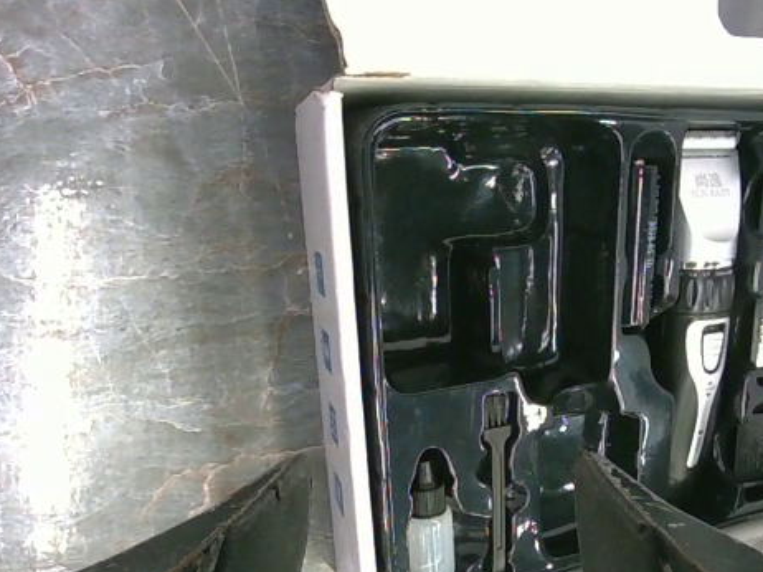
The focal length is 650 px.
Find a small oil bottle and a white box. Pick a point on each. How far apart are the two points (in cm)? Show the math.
Small oil bottle: at (430, 538), depth ~ 25.8 cm
White box: at (499, 42), depth ~ 20.7 cm
Gap across the image ~ 17.3 cm
Depth gap = 25.8 - 20.7 = 5.1 cm
Distance = sqrt(gap across the image**2 + depth gap**2) = sqrt(17.3**2 + 5.1**2) = 18.0 cm
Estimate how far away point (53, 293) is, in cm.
23.1
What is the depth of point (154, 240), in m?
0.239
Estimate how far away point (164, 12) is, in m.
0.222
